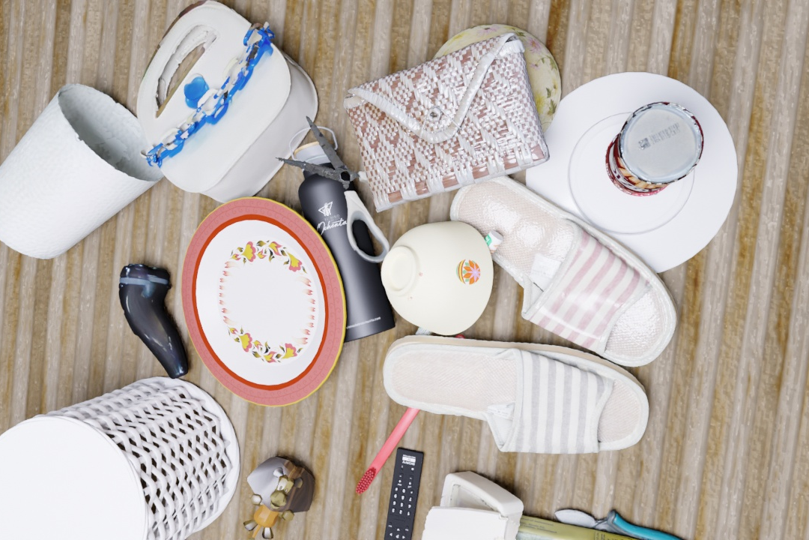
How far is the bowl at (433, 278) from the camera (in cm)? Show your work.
Edge pixels: (381, 278), (493, 278)
True span parallel to the image plane ≈ 11.2 cm
Span in the image = 493 − 381 = 112 px
Focal length ≈ 690 px
Depth = focal length × true span / span in the image = 690 × 11.2 / 112 = 69.0 cm
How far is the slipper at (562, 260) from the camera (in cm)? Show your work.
Edge pixels: (450, 207), (671, 338)
True span parallel to the image plane ≈ 25.9 cm
Span in the image = √((671 − 450)² + (338 − 207)²) = 257 px
Depth = focal length × true span / span in the image = 690 × 25.9 / 257 = 69.5 cm
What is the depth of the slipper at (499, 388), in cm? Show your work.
Edge pixels: (384, 386), (648, 406)
True span parallel to the image plane ≈ 26.9 cm
Span in the image = √((648 − 384)² + (406 − 386)²) = 265 px
Depth = focal length × true span / span in the image = 690 × 26.9 / 265 = 70.0 cm
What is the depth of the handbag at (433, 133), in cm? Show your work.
Edge pixels: (358, 145), (532, 94)
True span parallel to the image plane ≈ 17.4 cm
Span in the image = √((532 − 358)² + (145 − 94)²) = 181 px
Depth = focal length × true span / span in the image = 690 × 17.4 / 181 = 66.3 cm
